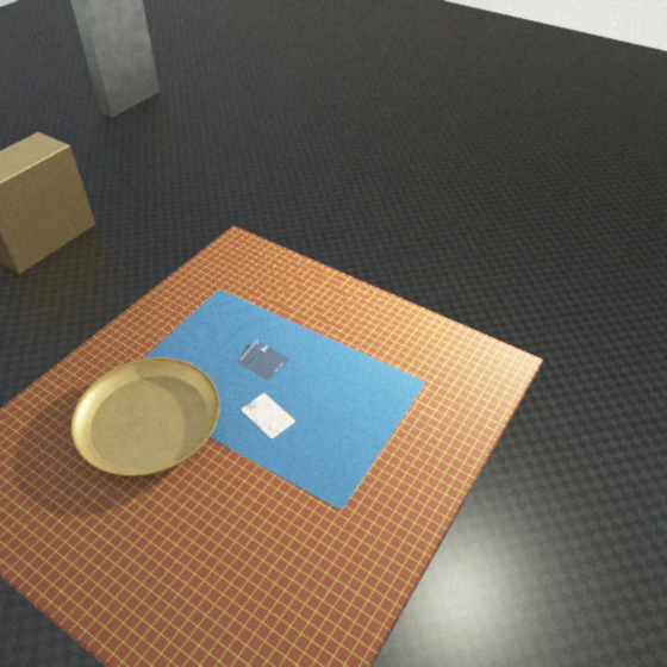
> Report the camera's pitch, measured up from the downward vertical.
44 degrees.
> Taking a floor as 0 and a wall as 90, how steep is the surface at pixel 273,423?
0 degrees.
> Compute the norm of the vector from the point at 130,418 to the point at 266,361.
0.26 m.
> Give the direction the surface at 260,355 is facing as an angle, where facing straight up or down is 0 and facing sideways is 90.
8 degrees.
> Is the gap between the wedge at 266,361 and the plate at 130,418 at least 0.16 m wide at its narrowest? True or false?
False.
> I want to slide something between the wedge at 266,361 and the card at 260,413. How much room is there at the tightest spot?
0.03 m.
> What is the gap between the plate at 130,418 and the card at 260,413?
0.04 m.
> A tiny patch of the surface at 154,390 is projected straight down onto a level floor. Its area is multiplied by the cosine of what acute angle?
0 degrees.
